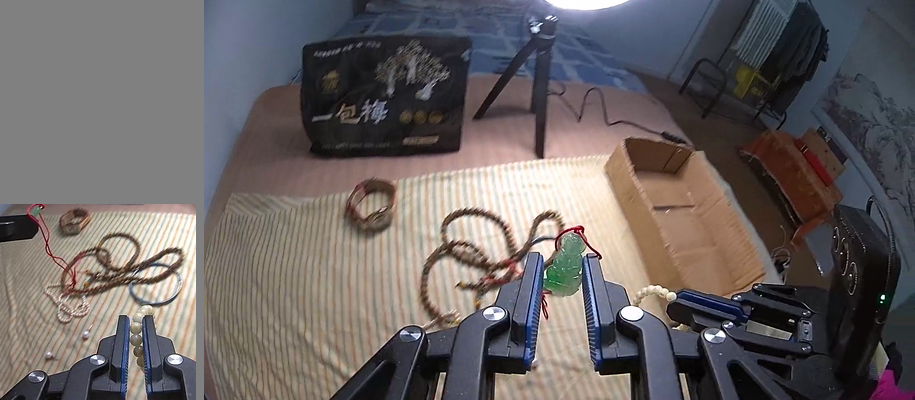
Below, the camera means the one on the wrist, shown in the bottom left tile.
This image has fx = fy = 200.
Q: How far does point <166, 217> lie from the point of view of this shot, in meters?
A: Its depth is about 0.301 m.
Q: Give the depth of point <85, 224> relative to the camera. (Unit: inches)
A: Approximately 14.0 in.
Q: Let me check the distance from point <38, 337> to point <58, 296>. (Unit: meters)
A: They're about 0.067 m apart.
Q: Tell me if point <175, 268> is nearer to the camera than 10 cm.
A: Nope.
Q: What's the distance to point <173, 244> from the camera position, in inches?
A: 10.7 in, roughly.
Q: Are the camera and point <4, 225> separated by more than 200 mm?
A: Nope.
